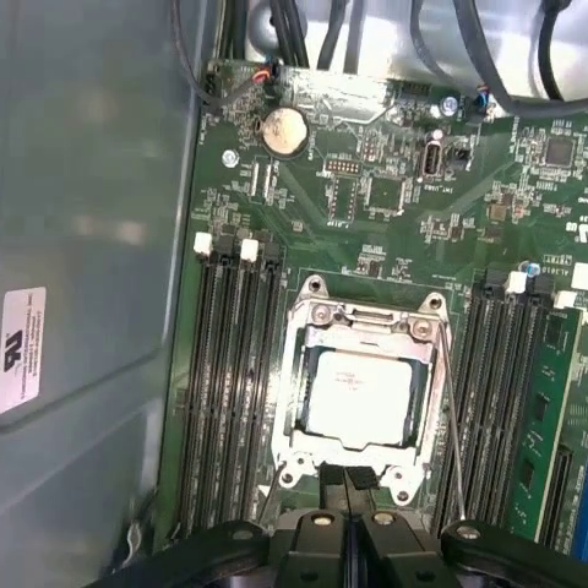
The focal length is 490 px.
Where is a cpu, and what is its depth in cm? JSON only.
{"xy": [355, 398], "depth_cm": 22.2}
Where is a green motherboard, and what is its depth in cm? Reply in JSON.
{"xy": [417, 207], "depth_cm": 22.2}
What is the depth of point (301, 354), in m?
0.226
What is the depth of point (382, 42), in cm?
22.9
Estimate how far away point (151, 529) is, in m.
0.239
